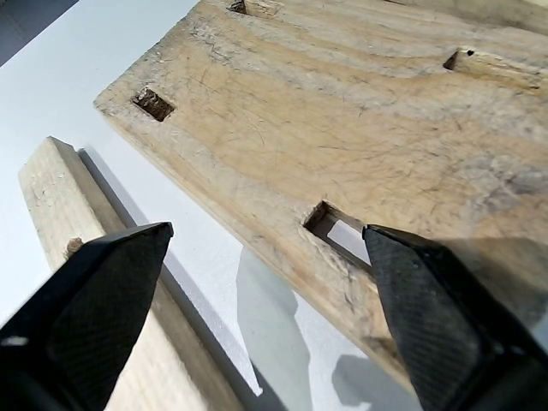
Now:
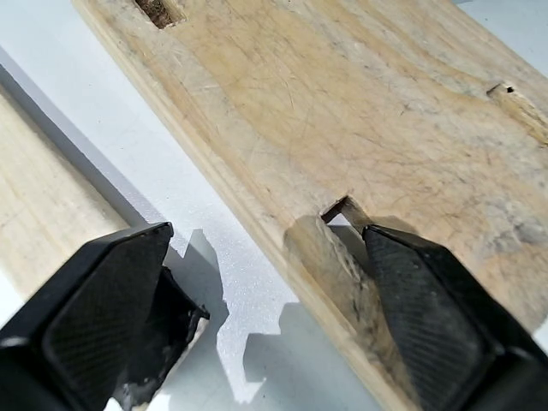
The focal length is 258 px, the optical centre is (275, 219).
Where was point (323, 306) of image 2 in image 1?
moved
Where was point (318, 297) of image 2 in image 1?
moved
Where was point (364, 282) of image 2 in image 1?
moved
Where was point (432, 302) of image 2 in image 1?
on the gripper
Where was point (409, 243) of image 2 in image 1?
on the gripper
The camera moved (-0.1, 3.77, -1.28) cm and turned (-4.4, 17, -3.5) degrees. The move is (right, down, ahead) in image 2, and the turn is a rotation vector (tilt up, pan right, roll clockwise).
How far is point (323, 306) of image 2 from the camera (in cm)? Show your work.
In image 1: it moved, so can't triangulate
Estimated depth ≈ 8.5 cm
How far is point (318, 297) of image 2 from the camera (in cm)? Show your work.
In image 1: it moved, so can't triangulate
Estimated depth ≈ 8.5 cm
